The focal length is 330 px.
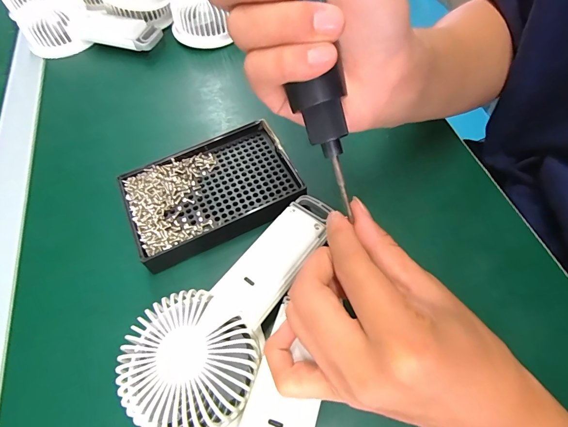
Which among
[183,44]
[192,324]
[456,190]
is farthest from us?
[183,44]

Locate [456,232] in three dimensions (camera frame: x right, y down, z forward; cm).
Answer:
(13.2, 1.5, 25.7)

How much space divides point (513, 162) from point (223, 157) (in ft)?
0.915

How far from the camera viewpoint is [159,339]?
0.196 meters

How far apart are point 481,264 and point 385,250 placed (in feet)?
0.370

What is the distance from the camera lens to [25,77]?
0.413 metres

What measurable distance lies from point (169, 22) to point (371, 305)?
44.3 cm

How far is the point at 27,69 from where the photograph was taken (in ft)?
1.371

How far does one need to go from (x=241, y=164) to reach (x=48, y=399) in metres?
0.220

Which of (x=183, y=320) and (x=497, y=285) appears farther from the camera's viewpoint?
(x=497, y=285)

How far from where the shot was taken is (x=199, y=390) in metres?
0.184

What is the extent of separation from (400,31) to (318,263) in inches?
4.77

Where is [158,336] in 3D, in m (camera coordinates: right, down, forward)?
(-0.074, 0.072, 0.197)

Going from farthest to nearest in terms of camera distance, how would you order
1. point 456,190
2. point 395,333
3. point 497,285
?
1. point 456,190
2. point 497,285
3. point 395,333

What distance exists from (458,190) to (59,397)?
335 mm

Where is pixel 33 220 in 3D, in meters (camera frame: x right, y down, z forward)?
(-0.216, 0.006, 0.289)

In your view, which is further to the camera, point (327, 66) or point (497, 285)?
point (497, 285)

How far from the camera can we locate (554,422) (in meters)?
0.150

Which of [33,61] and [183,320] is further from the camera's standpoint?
[33,61]

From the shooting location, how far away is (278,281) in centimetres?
22.2

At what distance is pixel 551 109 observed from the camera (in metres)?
0.266

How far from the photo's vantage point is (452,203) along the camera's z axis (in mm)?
269

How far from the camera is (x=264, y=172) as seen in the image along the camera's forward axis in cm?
28.7
